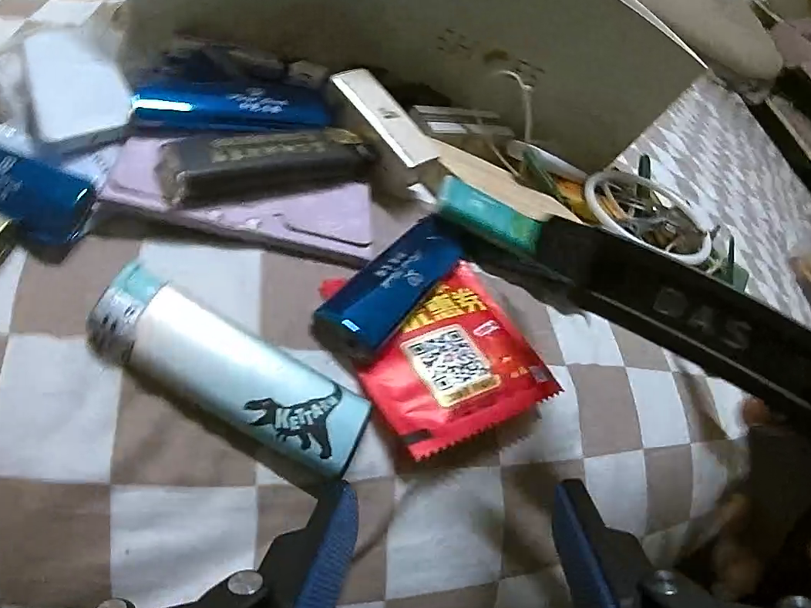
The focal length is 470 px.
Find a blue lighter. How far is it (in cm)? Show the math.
Position in the image: (376, 300)
Endpoints: (364, 267), (410, 313)
Span in the image = √((410 - 364)² + (313 - 267)²) = 65 px
Real span ≈ 2.1 cm
Distance = focal length × real span / span in the image = 470 × 2.1 / 65 = 15.2 cm
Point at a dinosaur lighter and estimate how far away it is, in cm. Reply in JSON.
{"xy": [145, 327], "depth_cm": 10.5}
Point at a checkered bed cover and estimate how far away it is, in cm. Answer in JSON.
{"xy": [136, 491], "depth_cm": 9.6}
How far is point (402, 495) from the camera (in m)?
0.131
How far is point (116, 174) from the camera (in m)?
0.110
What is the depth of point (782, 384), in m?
0.081
